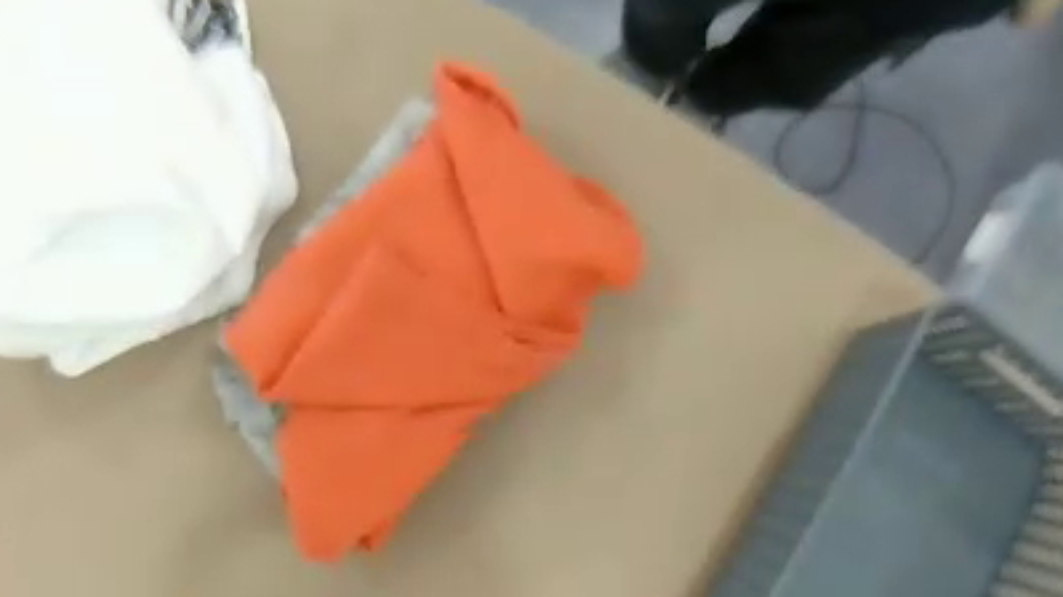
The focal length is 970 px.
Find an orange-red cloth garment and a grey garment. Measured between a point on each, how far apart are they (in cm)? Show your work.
Orange-red cloth garment: pixel (440, 291), depth ≈ 57.2 cm
Grey garment: pixel (257, 419), depth ≈ 62.7 cm
Difference in the image plane ≈ 14.3 cm
Depth difference = 62.7 - 57.2 = 5.5 cm
Total distance = √(difference in the image plane² + depth difference²) = √(14.3² + 5.5²) = 15.3 cm
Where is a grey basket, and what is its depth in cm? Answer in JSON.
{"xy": [915, 571], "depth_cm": 66.4}
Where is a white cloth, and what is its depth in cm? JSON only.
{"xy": [49, 179], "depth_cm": 49.3}
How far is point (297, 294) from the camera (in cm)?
57.4
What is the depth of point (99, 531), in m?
0.65
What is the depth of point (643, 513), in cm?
65.8
